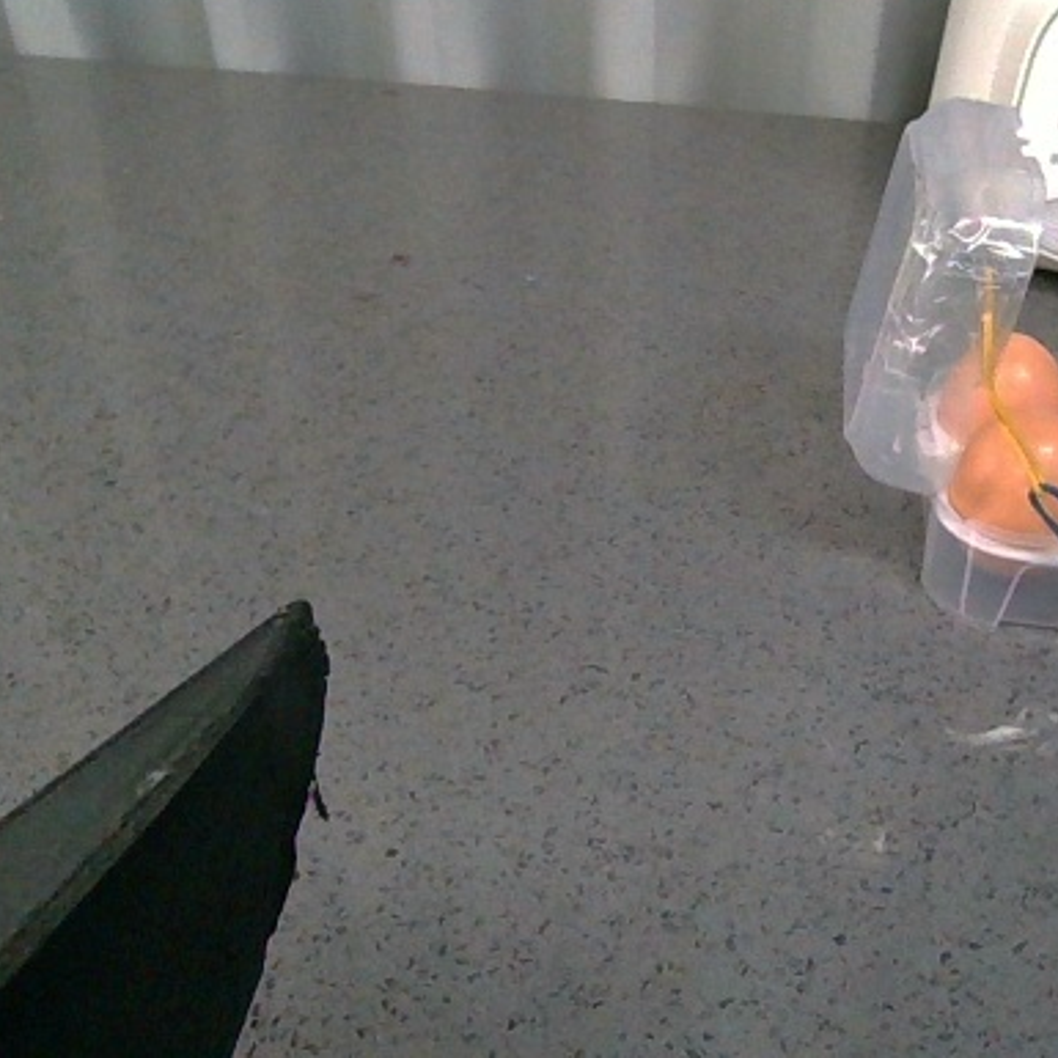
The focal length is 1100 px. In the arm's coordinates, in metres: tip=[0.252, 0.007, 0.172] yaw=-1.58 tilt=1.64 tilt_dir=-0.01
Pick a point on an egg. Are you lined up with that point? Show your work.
Egg: pixel (987, 493)
Spot straight below the gripper: below the picture
Gap right in the picture ~ 0.085 m
Gap up in the picture ~ 0.195 m
Picture right, in the arm's axes = (cos(yaw), sin(yaw)) = (cos(-1.58), sin(-1.58)) = (-0.009, -1.000)
Picture up, in the arm's axes = (-sin(yaw), cos(yaw)) = (1.000, -0.009)
Move = gap right * picture right + gap up * picture up = 0.085 * (-0.009, -1.000) + 0.195 * (1.000, -0.009) = (0.194, -0.087) m
Goal = tip + move = (0.252, 0.007) + (0.194, -0.087) = (0.446, -0.080) m
Distance to move = sqrt(0.194**2 + (-0.087)**2) = 0.213 m
Lined up (within 0.02 m)? 0.213 >= 0.02, so no
